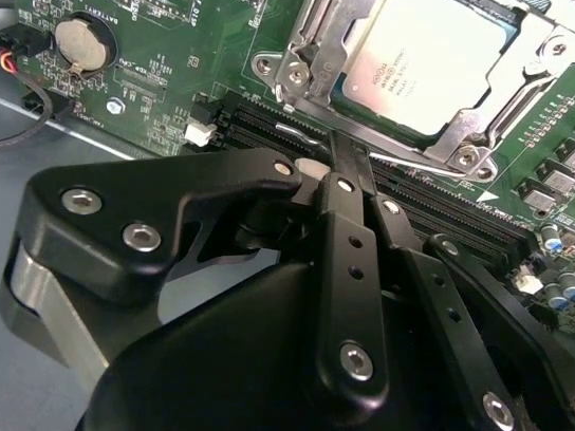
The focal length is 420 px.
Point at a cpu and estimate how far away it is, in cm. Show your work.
Pixel: (440, 55)
Endpoints: (366, 34), (486, 90)
Size in the image = sqrt((486 - 366)^2 + (90 - 34)^2) = 132 px
Actual size ≈ 4.5 cm
Distance from the camera = focal length * actual size / size in the image = 420 * 4.5 / 132 = 14.3 cm
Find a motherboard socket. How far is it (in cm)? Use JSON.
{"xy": [303, 26], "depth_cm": 13.8}
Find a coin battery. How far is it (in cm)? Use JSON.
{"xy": [84, 42], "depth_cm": 15.6}
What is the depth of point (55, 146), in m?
0.17
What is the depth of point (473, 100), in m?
0.14
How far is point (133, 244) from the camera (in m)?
0.07
